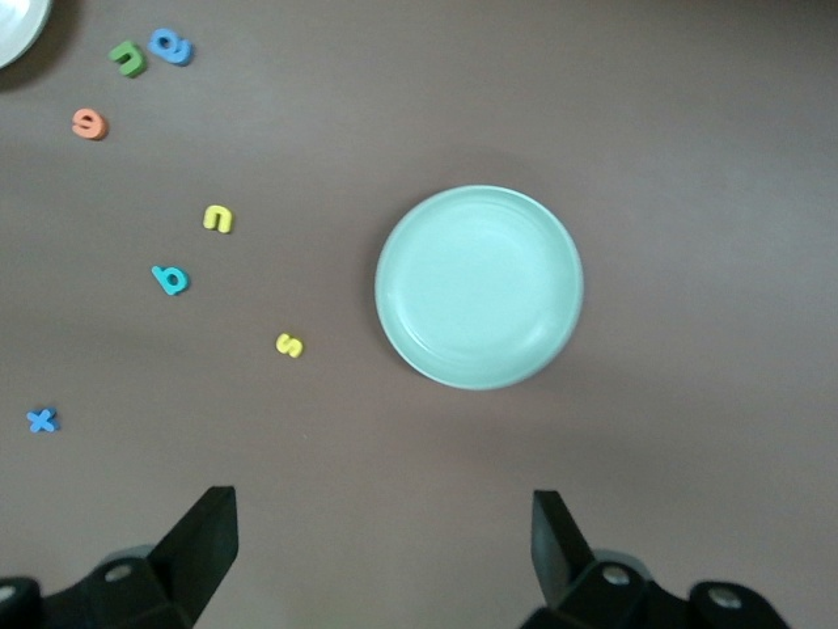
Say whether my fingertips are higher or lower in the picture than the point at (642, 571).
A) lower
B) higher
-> B) higher
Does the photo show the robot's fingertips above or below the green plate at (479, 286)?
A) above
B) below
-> B) below
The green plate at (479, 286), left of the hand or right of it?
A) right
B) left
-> A) right
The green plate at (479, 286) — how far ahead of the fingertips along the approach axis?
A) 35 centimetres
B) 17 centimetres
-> A) 35 centimetres
